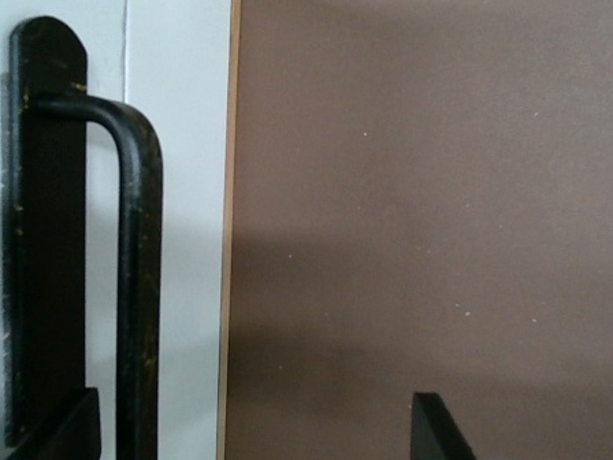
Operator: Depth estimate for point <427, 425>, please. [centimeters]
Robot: 13.5
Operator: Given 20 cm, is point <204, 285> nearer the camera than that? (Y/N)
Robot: N
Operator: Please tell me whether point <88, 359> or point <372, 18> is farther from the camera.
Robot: point <372, 18>
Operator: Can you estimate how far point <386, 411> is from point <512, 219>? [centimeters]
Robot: 12.3
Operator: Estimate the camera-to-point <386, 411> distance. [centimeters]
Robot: 29.4
